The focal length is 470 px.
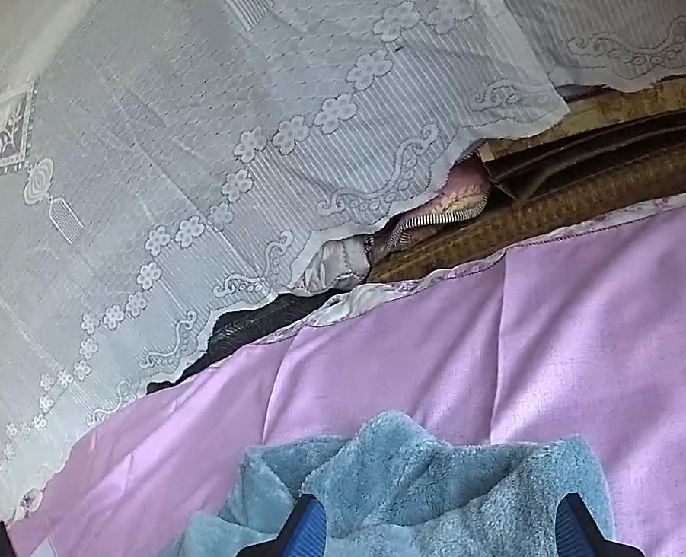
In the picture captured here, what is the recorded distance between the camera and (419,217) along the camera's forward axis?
0.543m

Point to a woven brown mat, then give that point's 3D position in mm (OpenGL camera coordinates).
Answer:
(630, 186), at (300, 116, -433)

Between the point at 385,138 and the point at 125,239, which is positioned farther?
the point at 125,239

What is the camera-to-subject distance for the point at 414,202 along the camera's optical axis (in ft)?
1.722

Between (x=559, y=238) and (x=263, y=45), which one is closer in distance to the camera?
(x=559, y=238)

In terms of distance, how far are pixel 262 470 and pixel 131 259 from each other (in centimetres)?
50.6

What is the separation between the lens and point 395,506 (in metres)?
0.233

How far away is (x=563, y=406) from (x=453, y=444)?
7.3 centimetres

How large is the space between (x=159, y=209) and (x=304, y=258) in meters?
0.239

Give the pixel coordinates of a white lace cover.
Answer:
(226, 94)

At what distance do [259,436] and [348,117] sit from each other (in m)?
0.344

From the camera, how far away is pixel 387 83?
1.544 feet

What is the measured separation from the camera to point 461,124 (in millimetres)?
461

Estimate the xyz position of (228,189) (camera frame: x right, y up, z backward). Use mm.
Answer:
(-155, 122, -605)

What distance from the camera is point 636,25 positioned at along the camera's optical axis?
36.0 centimetres

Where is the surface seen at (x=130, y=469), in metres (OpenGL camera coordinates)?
(-0.280, -0.220, -0.513)

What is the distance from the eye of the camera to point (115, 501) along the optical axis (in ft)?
1.600

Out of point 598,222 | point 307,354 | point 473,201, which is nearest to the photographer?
point 598,222

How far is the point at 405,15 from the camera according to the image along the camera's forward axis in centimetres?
42.9
